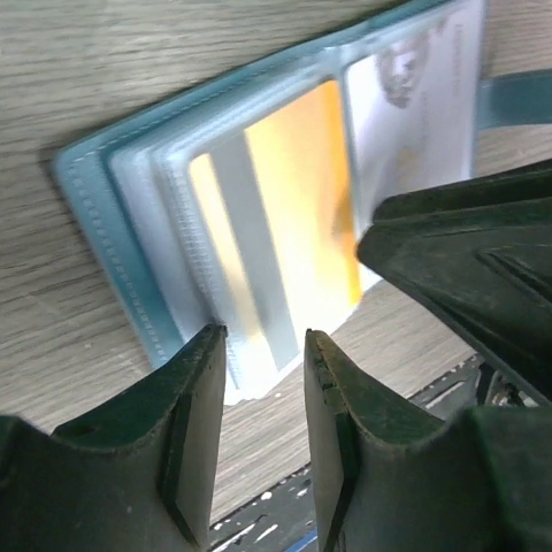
Operator: does the gripper's pointing line pass within 2cm of the card holder @ (x=224, y=190)
Write 1 for yes and 0 for no.
Robot: 0
Operator: The card holder @ (x=224, y=190) — depth, in cm?
Robot: 12.7cm
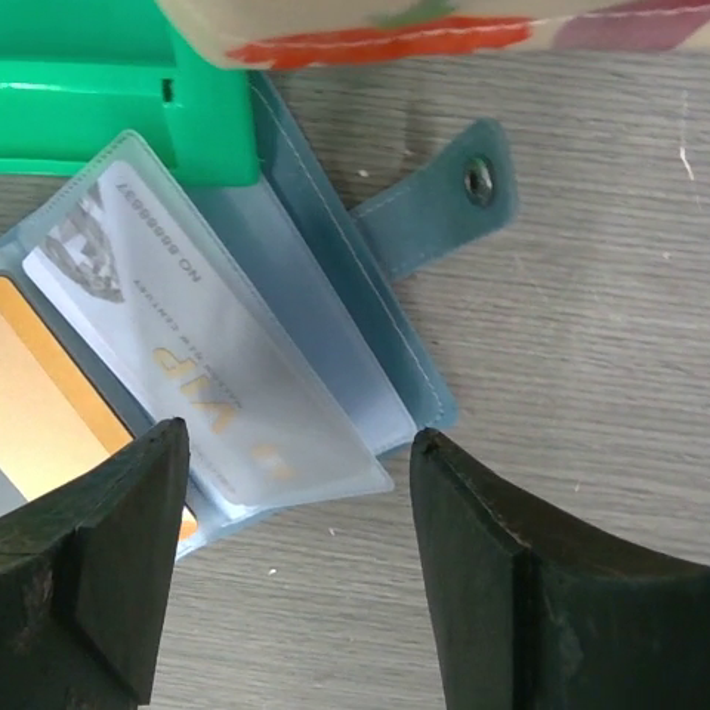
Operator: does the gripper's pointing line pass within 4cm of the white card @ (x=204, y=363)
Write 1 for yes and 0 for no.
Robot: 1
Operator: The white card @ (x=204, y=363) — depth, in cm?
Robot: 15.2cm
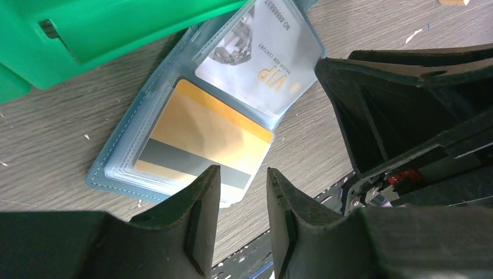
Operator: The credit card @ (x=261, y=61) — depth, in cm?
Robot: 14.2cm
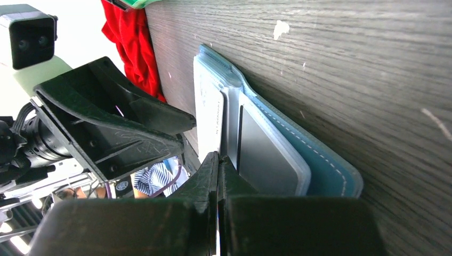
Operator: The red cloth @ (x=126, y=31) — depth, in cm?
Robot: 38.8cm
